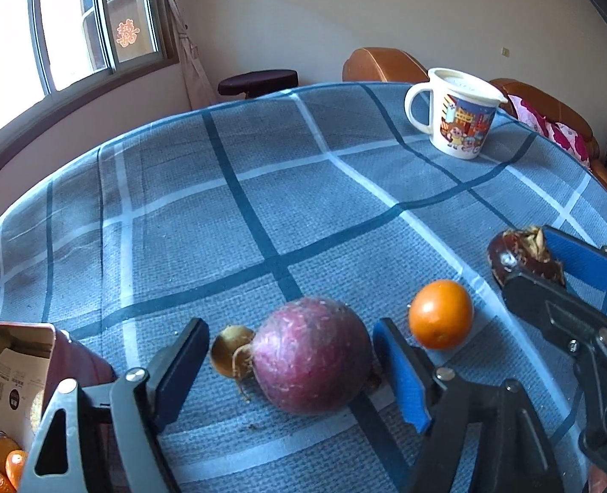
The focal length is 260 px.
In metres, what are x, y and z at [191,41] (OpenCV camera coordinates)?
(-0.952, -1.832, 1.611)

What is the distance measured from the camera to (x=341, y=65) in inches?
72.60

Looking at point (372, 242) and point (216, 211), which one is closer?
point (372, 242)

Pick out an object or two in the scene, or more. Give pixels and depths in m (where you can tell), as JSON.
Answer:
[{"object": "orange fruit", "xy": [441, 314], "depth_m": 0.107}, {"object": "blue checked tablecloth", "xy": [255, 200], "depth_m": 0.212}, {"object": "dark stool", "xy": [257, 81], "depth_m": 1.528}, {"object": "open cardboard box", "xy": [4, 405]}, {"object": "white cartoon mug", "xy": [460, 113], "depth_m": 0.224}, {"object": "small brown husk", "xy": [230, 351], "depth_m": 0.106}]

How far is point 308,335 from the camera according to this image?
8.5 cm

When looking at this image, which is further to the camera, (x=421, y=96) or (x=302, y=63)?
(x=302, y=63)

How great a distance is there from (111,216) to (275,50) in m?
2.278

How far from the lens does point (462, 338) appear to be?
0.352 ft

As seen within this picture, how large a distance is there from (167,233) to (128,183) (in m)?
0.083

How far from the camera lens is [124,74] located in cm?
103.8

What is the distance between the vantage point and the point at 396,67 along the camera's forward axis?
94.3cm

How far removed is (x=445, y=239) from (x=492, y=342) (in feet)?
0.263

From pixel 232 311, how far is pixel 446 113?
0.973 ft

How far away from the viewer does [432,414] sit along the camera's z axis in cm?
5.6

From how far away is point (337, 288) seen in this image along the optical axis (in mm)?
153

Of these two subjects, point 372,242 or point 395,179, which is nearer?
point 372,242

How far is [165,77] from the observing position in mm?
1453

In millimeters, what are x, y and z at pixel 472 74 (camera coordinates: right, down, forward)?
(1617, -1625, 1658)
